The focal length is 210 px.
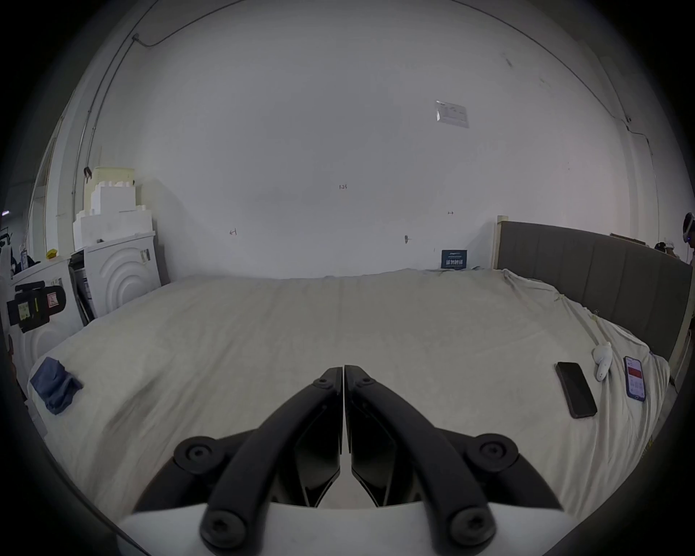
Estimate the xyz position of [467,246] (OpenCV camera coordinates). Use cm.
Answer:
(72.7, -19.6, 110.6)

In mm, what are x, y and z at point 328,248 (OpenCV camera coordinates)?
(-106, -160, 1094)

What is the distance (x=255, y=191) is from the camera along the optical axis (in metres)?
1.00

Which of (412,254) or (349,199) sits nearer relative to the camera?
(349,199)

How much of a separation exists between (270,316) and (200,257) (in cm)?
89.2

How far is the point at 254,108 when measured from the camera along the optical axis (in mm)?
845

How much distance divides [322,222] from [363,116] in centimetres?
64.5

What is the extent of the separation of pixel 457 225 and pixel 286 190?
38.67 inches

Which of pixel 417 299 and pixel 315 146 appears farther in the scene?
pixel 315 146

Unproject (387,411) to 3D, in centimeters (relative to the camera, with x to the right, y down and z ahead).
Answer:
(1.4, 4.8, 6.4)

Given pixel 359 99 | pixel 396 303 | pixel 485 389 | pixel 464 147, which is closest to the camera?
pixel 485 389

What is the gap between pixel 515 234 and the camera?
84.9cm

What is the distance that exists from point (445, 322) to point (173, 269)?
1596 millimetres

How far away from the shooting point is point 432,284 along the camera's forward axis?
835 mm

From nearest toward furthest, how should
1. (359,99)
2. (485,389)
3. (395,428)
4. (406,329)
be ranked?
(395,428)
(485,389)
(406,329)
(359,99)

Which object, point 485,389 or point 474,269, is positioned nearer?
point 485,389

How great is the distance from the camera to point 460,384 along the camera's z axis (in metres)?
0.31

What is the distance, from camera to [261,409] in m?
0.28

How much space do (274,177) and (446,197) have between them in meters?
0.96

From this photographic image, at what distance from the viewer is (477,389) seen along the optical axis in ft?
0.95

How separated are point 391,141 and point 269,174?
679 millimetres

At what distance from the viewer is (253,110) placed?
848 millimetres

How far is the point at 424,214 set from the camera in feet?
3.46
